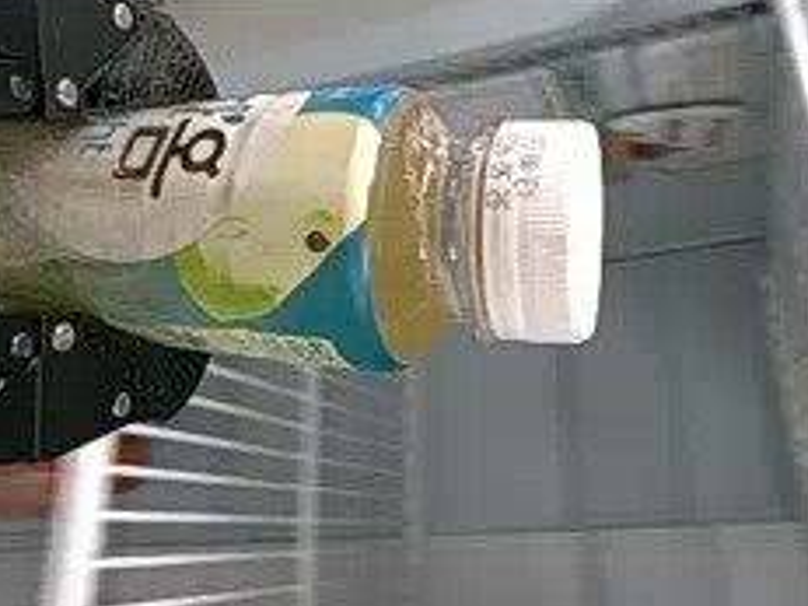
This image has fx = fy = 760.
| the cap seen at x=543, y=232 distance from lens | 127 mm. |
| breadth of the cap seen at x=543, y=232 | 22 mm. |
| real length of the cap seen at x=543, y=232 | 39 mm. |
